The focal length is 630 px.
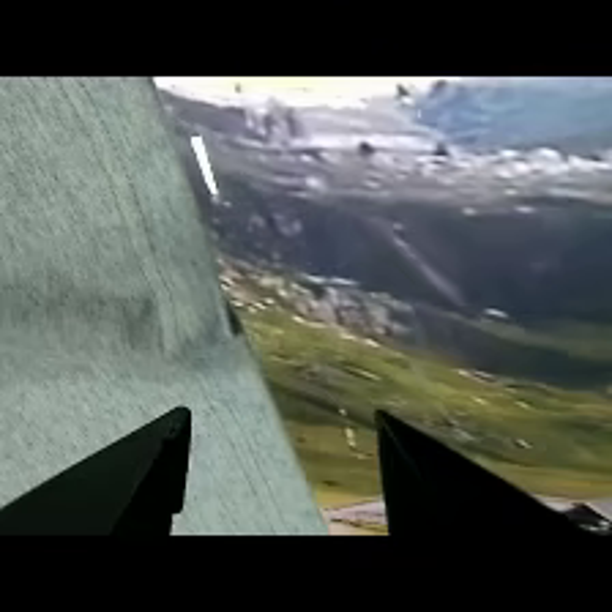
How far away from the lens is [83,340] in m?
0.262

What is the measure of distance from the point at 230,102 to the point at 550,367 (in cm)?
15.7

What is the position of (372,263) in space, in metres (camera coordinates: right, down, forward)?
(0.039, -0.028, 0.232)

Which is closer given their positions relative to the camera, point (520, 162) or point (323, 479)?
point (520, 162)

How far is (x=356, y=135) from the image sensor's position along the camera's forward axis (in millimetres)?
208

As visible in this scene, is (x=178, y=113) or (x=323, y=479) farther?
(x=323, y=479)

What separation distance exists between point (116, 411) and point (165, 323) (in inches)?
2.09

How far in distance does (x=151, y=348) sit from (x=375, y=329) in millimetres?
92

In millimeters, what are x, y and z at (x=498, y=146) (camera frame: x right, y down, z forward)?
(76, -64, 206)

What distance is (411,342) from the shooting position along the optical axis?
0.247 metres

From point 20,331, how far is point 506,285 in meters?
0.195

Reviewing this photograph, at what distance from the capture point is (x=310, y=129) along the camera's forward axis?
208mm

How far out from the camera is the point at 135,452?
157mm

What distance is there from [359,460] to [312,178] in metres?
0.130

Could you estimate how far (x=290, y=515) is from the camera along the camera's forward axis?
0.300m

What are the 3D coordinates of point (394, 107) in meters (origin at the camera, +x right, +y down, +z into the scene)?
(0.041, -0.075, 0.202)

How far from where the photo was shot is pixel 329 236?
0.228 meters

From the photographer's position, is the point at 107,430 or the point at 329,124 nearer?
the point at 329,124

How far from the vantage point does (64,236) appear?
0.238 meters

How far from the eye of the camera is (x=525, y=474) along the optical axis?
0.900 ft

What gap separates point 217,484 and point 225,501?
1.1 cm
